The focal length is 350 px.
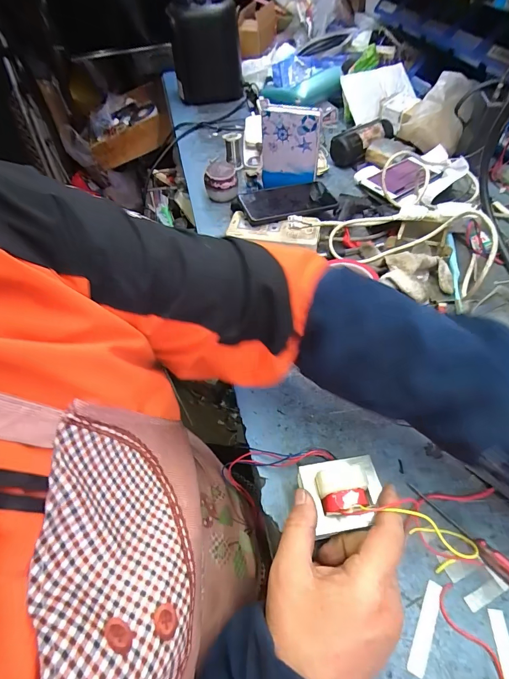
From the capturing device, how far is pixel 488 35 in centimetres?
66.4

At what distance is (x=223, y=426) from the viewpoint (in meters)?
1.265

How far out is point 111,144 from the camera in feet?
4.110

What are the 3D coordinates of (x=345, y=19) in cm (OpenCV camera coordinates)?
(27.5, -97.1, 104.6)

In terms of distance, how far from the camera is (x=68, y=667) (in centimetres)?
14.7

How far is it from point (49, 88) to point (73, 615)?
213.0 cm

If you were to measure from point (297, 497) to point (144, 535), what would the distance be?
128 millimetres

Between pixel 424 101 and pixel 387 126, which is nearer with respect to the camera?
pixel 424 101

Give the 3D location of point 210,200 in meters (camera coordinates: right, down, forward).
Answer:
(-0.087, -0.275, 0.683)

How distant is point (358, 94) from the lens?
2.669 feet

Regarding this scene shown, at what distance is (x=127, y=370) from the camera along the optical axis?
0.755ft

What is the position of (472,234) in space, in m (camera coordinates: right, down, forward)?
(0.349, -0.168, 0.553)

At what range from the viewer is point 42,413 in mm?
184

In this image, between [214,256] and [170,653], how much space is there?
24.1cm

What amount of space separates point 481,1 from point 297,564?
2.906 feet

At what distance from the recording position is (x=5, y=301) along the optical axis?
6.64 inches

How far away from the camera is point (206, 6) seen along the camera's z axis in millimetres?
751

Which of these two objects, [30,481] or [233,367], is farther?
[233,367]

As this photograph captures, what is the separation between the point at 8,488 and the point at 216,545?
22.6 centimetres

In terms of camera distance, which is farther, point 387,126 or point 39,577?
point 387,126

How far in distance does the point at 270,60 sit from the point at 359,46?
0.876 feet

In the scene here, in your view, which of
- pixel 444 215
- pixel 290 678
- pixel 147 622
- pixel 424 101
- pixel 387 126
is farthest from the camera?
pixel 387 126

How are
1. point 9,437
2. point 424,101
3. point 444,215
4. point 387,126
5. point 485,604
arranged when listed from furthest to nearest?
point 387,126, point 424,101, point 444,215, point 485,604, point 9,437
